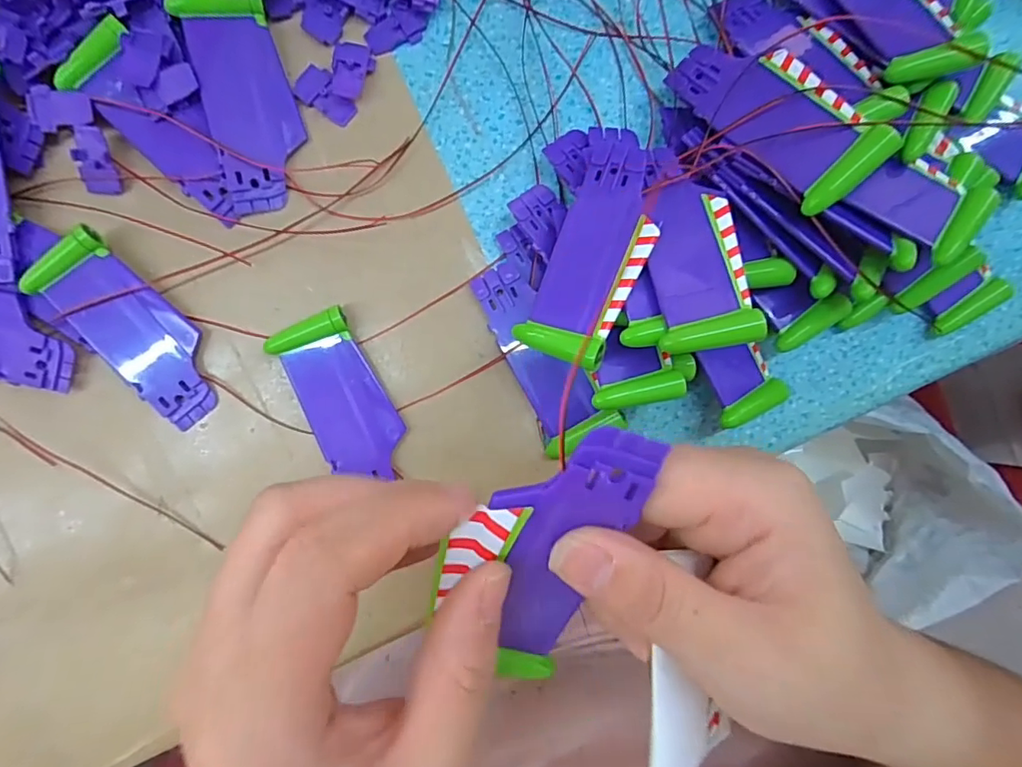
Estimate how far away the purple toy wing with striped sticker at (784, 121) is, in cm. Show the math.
Edge pixels: (695, 48), (850, 193)
Real size ~ 8.4 cm
Size in the image = sqrt((850 - 695)**2 + (193 - 48)**2) = 212 px
Focal length ~ 540 px
Distance = focal length * real size / size in the image = 540 * 8.4 / 212 = 21.4 cm
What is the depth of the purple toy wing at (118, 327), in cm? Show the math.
Edge pixels: (44, 250), (212, 411)
Real size ~ 10.1 cm
Size in the image = sqrt((212 - 44)**2 + (411 - 250)**2) = 233 px
Distance = focal length * real size / size in the image = 540 * 10.1 / 233 = 23.4 cm
